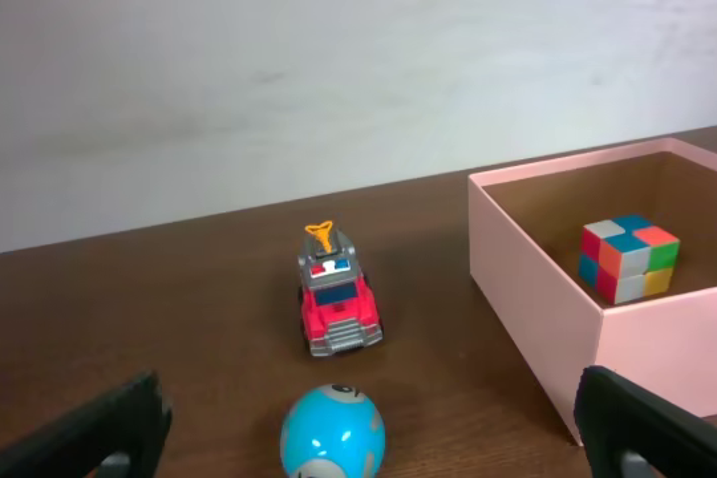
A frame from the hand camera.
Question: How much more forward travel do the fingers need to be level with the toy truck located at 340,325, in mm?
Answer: 194 mm

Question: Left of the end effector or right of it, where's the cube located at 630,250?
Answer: right

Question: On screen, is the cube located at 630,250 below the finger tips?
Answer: no

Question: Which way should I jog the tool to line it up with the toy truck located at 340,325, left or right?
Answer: left

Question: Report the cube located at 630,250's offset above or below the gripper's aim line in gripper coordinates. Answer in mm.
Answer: down: 79 mm

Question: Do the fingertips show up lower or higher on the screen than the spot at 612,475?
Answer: higher

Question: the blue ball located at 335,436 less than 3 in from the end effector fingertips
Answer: no

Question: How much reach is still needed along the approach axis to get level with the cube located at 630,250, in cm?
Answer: 22 cm

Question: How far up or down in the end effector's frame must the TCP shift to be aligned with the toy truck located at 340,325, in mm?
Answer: down: 130 mm

